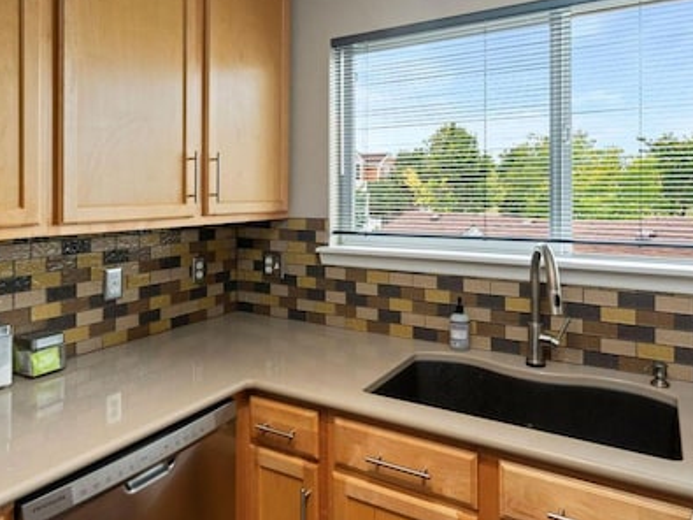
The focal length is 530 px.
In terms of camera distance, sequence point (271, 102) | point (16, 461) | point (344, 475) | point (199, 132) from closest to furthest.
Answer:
point (16, 461) → point (344, 475) → point (199, 132) → point (271, 102)

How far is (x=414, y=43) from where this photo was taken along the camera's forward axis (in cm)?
195

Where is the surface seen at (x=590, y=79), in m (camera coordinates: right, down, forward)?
(0.78, -0.58, 1.66)

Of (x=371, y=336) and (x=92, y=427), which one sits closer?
(x=92, y=427)

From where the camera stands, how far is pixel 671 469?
1.10 metres

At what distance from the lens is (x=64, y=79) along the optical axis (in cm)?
132

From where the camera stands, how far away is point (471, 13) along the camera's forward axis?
1794mm

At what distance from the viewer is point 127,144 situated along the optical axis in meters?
1.51

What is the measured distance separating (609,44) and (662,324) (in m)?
0.87

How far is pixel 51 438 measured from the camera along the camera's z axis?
1.24 meters

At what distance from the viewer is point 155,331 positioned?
2.07 metres

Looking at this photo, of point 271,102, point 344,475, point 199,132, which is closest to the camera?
point 344,475

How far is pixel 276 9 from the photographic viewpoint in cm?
206

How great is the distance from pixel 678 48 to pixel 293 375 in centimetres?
150

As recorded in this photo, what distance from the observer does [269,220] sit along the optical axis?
2.28m

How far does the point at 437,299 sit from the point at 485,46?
0.92m

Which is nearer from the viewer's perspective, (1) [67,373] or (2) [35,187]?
(2) [35,187]

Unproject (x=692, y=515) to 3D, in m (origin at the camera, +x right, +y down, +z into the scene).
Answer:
(0.66, 0.49, 1.07)

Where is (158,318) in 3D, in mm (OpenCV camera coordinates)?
(-731, 221, 2083)

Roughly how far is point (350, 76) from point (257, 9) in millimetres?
441

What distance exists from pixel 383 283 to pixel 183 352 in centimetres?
77

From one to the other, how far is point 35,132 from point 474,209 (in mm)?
1384

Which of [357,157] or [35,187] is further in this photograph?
[357,157]
